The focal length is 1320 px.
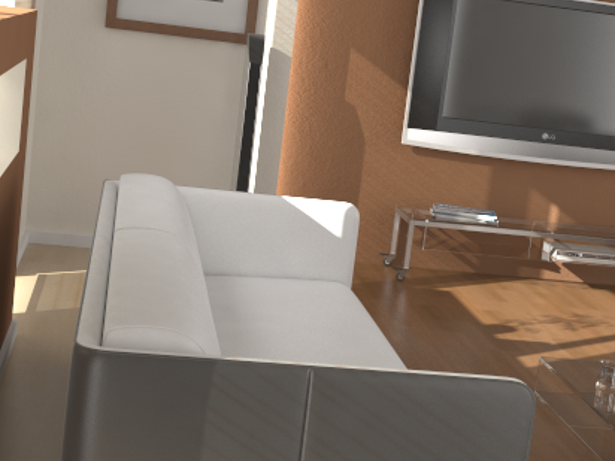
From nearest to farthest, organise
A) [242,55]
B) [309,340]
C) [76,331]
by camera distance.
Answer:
[76,331] → [309,340] → [242,55]

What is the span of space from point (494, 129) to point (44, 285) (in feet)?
8.55

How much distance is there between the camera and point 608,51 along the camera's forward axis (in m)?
7.08

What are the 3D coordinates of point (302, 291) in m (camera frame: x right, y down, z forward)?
(-0.02, 0.21, 4.52)

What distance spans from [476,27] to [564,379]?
3293 mm

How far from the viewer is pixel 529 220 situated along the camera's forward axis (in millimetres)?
7164

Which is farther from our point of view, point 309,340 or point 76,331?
point 309,340

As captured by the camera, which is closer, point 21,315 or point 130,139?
point 21,315

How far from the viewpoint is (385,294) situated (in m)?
6.46

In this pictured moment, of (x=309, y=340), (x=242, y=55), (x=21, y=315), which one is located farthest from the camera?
(x=242, y=55)

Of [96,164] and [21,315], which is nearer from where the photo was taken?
[21,315]

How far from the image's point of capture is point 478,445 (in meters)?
2.62

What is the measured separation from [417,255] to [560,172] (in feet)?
3.03

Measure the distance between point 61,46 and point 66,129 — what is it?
1.32 feet

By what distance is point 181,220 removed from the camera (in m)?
3.88

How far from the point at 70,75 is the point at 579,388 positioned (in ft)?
11.6

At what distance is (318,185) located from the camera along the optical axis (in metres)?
7.12

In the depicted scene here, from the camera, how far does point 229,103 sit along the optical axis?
6.73m

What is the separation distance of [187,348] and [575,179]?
504cm

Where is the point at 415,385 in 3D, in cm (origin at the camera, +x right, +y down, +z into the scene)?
(21, 30, 258)

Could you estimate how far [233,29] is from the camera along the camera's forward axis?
21.8ft

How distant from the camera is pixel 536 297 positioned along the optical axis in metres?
6.81

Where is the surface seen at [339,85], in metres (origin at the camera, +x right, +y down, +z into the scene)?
(0.17, -0.77, 7.03)
